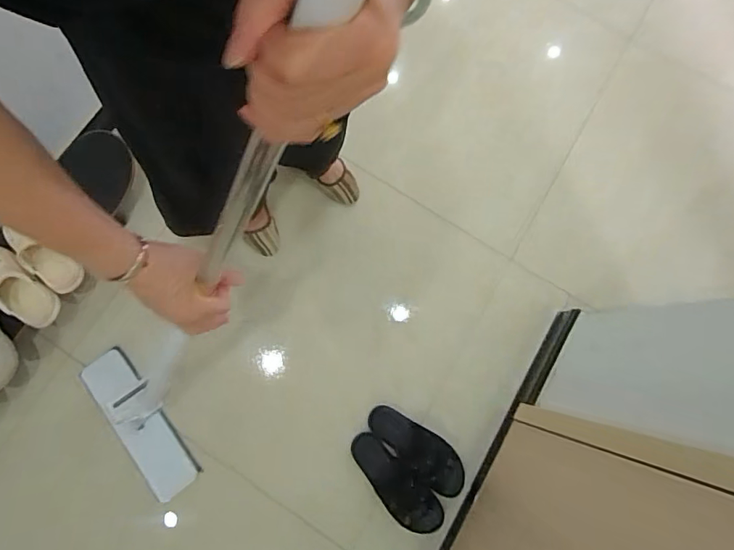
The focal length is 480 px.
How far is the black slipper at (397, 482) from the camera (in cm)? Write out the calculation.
Edge pixels: (352, 441), (437, 529)
Physical size parallel to the image plane ≈ 26.9 cm
Size in pixels = √((437 − 352)² + (529 − 441)²) = 122 px
Distance from the camera = focal length × physical size / size in pixels = 480 × 26.9 / 122 = 105.8 cm
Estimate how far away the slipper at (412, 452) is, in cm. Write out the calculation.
Edge pixels: (375, 406), (463, 487)
Physical size parallel to the image plane ≈ 26.6 cm
Size in pixels = √((463 − 375)² + (487 − 406)²) = 120 px
Distance from the camera = focal length × physical size / size in pixels = 480 × 26.6 / 120 = 106.4 cm
